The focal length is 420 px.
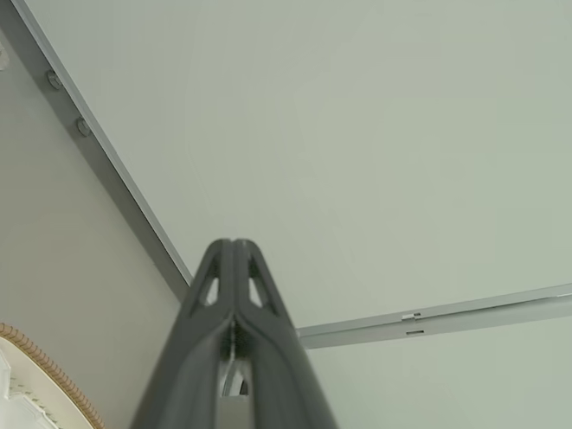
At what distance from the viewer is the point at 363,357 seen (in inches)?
37.74

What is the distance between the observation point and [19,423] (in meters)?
0.40

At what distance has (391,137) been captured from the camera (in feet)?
2.34

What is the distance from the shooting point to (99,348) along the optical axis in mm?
673

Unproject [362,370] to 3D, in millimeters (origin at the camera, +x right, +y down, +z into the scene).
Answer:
(178, 364, 978)

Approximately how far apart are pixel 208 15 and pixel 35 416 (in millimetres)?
585

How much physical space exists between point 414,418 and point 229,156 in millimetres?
806

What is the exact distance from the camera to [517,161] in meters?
0.72

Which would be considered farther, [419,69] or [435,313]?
[435,313]

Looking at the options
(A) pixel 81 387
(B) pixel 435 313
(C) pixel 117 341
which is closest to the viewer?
(A) pixel 81 387

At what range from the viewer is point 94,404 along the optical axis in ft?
2.03

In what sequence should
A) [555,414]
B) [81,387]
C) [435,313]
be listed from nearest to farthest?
[81,387] → [435,313] → [555,414]

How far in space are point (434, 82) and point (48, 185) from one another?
64.7cm

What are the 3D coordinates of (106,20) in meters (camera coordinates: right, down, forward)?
(-0.272, -0.297, 0.630)

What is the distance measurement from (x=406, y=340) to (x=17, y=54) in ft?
3.12

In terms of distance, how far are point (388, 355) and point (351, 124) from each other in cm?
53.5

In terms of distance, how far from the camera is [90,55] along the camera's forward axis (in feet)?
2.14

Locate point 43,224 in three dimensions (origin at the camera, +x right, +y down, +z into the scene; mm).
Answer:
(-407, 13, 657)

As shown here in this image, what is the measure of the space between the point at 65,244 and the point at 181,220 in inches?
8.59

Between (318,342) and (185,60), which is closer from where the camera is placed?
(185,60)

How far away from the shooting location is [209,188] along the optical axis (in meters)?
0.76

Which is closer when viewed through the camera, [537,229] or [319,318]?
[537,229]

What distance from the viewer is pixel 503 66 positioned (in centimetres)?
65.2
